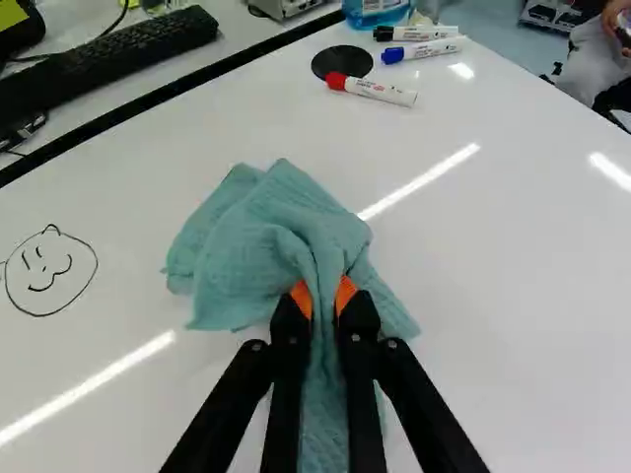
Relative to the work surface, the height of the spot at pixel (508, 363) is 0.0 centimeters.
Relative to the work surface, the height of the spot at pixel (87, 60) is 3.5 centimeters.
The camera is 20.8 centimeters above the work surface.
